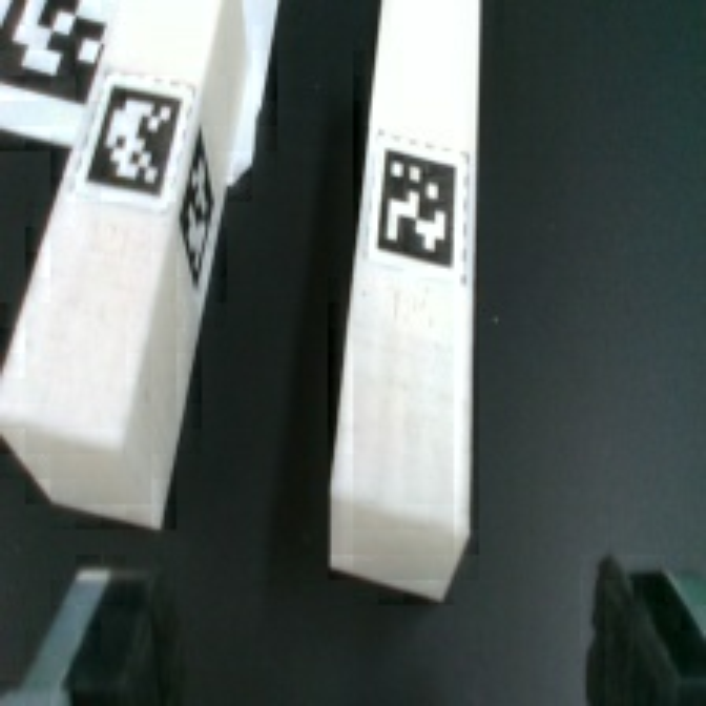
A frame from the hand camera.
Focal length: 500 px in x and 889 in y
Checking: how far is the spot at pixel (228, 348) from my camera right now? Roughly 152 mm
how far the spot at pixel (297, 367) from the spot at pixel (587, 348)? Roughly 92 mm
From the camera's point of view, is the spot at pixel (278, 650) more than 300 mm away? No
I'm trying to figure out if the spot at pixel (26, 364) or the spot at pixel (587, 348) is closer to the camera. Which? The spot at pixel (26, 364)
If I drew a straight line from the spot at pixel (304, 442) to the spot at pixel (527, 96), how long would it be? Roughly 117 mm
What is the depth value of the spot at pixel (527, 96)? Roughly 192 mm
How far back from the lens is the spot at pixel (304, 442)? Roughly 145 mm
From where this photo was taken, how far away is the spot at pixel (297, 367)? Roughly 152 mm
